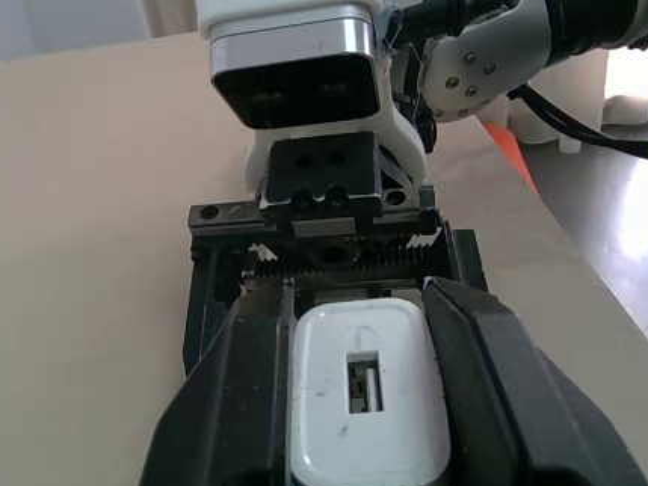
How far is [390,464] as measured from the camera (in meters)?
0.07

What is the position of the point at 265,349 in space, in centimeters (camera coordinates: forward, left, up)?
(7.6, 0.8, -1.4)

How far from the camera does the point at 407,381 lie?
0.08 metres

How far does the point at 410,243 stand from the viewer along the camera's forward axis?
8.06 inches

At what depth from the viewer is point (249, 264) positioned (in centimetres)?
20.0

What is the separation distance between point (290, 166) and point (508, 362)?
0.12m

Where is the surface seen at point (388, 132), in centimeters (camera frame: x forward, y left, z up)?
(19.7, -2.1, 3.6)

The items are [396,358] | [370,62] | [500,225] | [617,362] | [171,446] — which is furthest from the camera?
[500,225]

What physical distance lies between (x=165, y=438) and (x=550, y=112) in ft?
1.00

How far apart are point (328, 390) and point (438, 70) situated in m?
0.20

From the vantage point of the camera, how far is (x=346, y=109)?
0.571 feet

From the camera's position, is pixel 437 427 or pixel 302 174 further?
pixel 302 174

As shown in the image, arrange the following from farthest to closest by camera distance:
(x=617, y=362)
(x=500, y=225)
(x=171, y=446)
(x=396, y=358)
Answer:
(x=500, y=225), (x=617, y=362), (x=396, y=358), (x=171, y=446)

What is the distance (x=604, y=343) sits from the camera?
0.21 metres

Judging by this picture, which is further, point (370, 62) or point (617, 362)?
point (617, 362)

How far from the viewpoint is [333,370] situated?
0.279 feet

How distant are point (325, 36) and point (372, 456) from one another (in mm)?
103

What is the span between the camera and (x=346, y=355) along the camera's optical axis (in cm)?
8.8

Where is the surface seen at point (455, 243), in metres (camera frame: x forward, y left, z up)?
(0.188, -0.041, 0.000)

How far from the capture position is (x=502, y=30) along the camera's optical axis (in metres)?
0.25

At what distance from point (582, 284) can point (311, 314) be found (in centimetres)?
16.9

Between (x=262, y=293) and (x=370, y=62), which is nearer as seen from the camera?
(x=262, y=293)
